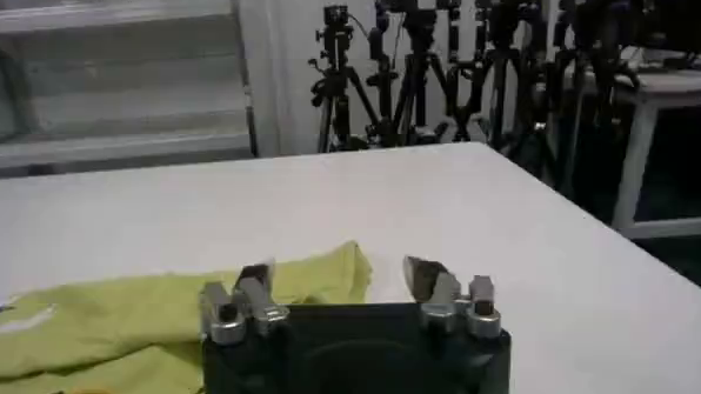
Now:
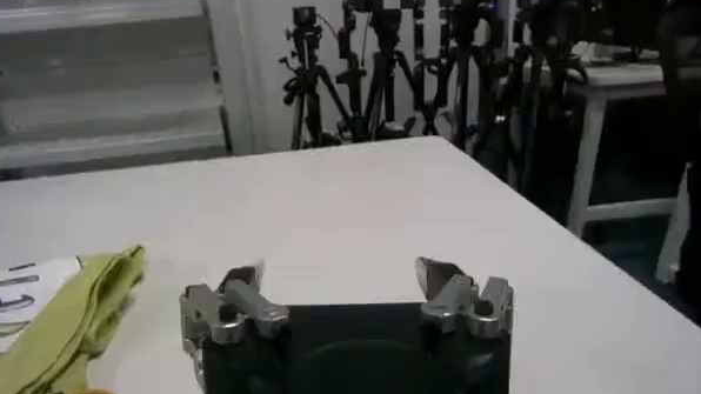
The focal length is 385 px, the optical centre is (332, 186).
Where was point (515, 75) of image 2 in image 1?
[554, 82]
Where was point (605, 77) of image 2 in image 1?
[657, 83]
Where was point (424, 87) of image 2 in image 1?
[457, 92]
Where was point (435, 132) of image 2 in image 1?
[468, 138]
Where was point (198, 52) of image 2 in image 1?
[226, 52]
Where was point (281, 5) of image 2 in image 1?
[312, 4]
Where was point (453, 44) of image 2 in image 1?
[490, 47]
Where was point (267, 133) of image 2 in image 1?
[294, 135]
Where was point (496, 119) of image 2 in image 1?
[536, 126]
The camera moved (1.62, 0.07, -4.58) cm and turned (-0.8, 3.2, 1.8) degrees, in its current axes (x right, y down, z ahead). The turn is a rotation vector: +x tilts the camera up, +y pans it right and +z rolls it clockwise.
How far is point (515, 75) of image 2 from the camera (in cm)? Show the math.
Same point in image 1: (554, 82)
Lens distortion: small
Corrected for the turn = (554, 82) rotated by (0.8, -3.2, -1.8) degrees = (524, 73)
Parallax in x = 524 - 515 = 9 px, too small to triangulate
Depth ≈ 132.6 cm
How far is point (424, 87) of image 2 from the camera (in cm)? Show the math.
Same point in image 1: (457, 92)
Lens distortion: small
Corrected for the turn = (457, 92) rotated by (0.8, -3.2, -1.8) degrees = (431, 84)
Parallax in x = 431 - 424 = 7 px, too small to triangulate
Depth ≈ 141.9 cm
